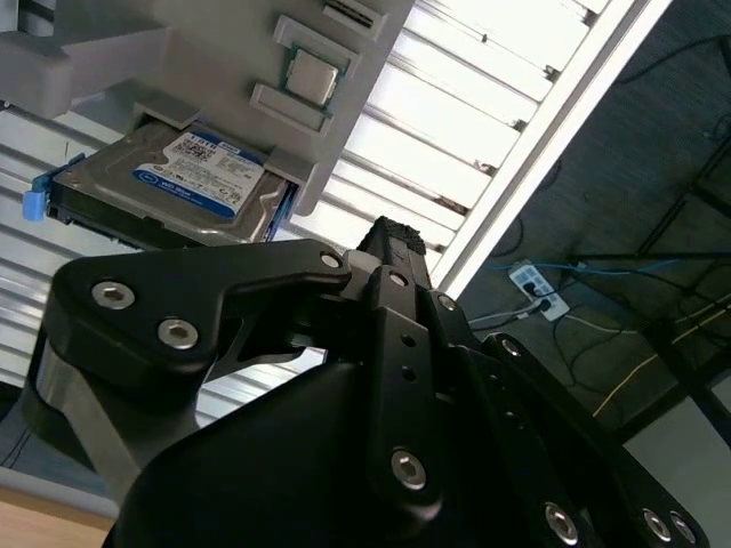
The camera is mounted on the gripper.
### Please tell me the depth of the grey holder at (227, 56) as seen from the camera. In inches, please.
12.5 inches

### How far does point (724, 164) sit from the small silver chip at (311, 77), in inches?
51.3 inches

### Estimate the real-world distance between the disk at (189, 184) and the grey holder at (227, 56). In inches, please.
4.5 inches

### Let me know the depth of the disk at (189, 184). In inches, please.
10.4 inches

